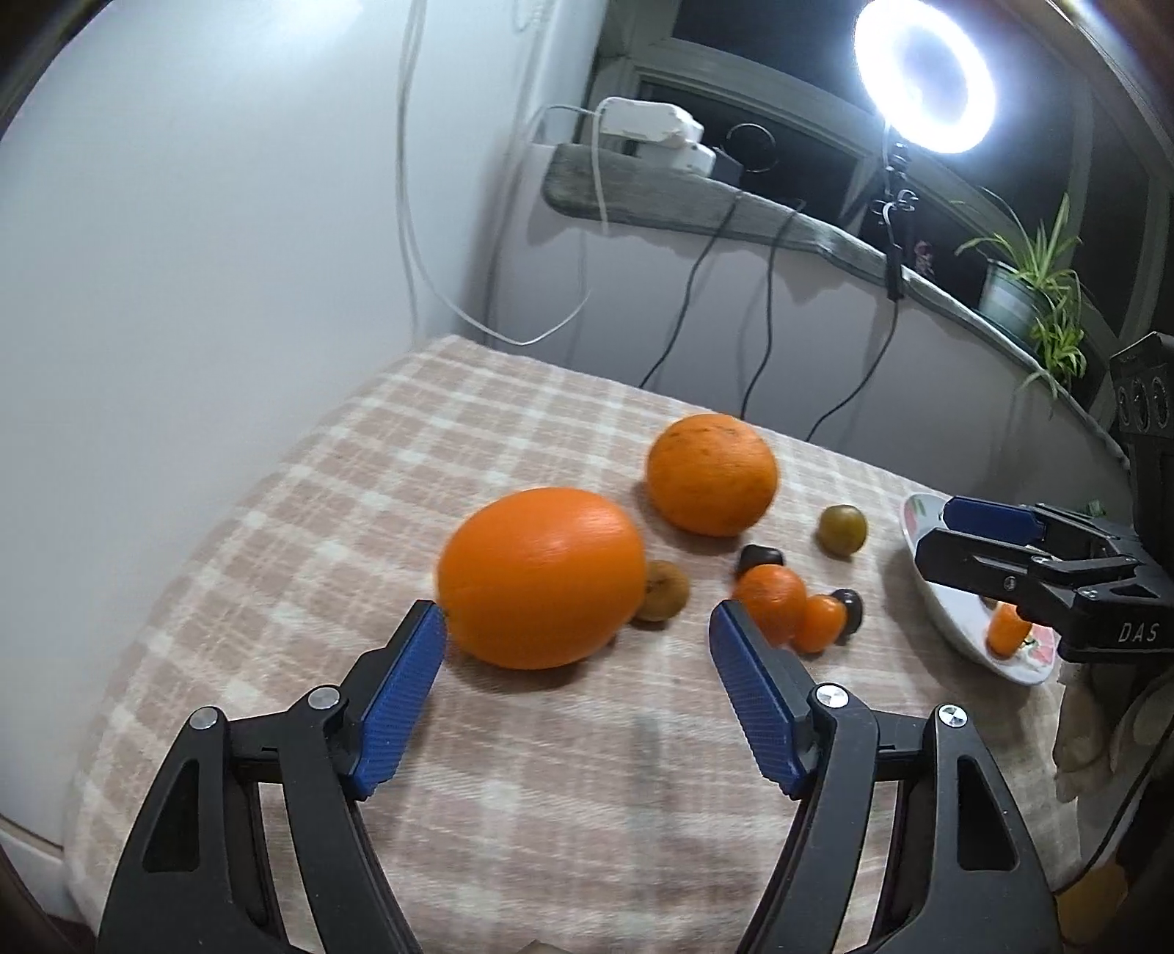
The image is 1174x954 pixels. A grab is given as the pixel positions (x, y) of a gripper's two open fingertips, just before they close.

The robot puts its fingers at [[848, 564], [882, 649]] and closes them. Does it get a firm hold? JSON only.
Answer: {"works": false, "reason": "misses"}

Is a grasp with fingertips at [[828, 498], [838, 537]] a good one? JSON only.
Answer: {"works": false, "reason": "finger_hits_object"}

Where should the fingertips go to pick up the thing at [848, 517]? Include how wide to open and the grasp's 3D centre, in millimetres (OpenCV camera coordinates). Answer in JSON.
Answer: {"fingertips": [[798, 516], [872, 558]], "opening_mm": 60, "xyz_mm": [164, 31, 252]}

